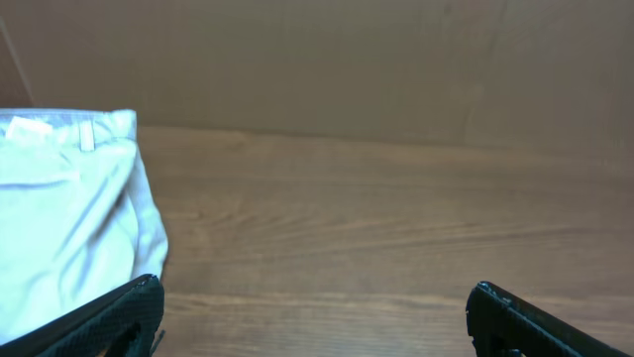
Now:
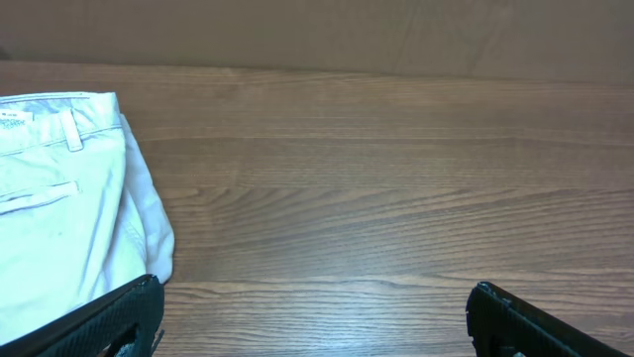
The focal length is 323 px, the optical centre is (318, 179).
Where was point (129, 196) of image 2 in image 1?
[128, 199]
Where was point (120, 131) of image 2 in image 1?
[133, 143]
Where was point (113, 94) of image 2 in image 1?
[133, 112]
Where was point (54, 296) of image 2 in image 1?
[24, 260]
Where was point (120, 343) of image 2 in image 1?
on the gripper
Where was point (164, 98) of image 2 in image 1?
[175, 148]
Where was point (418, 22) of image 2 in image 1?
[406, 93]
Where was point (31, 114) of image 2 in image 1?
[51, 127]
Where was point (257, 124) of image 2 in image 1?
[262, 168]
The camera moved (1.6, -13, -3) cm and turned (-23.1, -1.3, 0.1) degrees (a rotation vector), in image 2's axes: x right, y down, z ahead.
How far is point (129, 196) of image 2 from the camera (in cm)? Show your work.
Match in image 1: (128, 199)
Lens distortion: small
With the camera's turn undone = (128, 199) rotated by (23.1, 1.3, -0.1) degrees = (127, 65)
Shift in y = 65 - 196 = -131 px
Pixels from centre = 65 - 179 = -114 px
Depth = (focal length * move down - pixels from centre * move ahead) / shift = (323 * (-13) - (-114) * (-3)) / (-131) = (-4199 - 342) / (-131) = -4541 / (-131) = 34.7 cm
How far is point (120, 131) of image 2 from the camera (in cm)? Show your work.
Match in image 1: (133, 143)
Lens distortion: small
With the camera's turn undone = (133, 143) rotated by (23.1, 1.3, -0.1) degrees = (118, -1)
Shift in y = -1 - 131 = -132 px
Pixels from centre = -1 - 179 = -180 px
Depth = (focal length * move down - pixels from centre * move ahead) / shift = (323 * (-13) - (-180) * (-3)) / (-132) = (-4199 - 540) / (-132) = -4739 / (-132) = 35.9 cm
